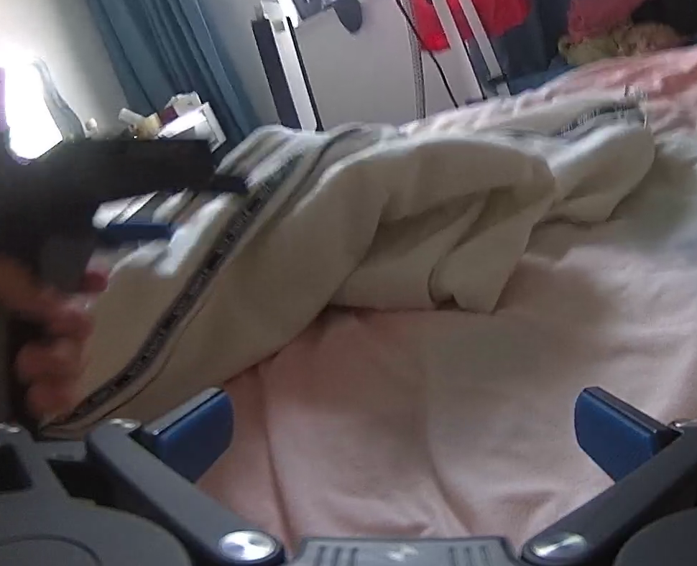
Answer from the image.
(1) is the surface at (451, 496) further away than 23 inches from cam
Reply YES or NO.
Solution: NO
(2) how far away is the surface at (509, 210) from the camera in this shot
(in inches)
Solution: The surface at (509, 210) is at a depth of 14.7 inches.
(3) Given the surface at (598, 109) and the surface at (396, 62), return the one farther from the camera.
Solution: When the surface at (598, 109) and the surface at (396, 62) are compared by camera distance, the farther is the surface at (396, 62).
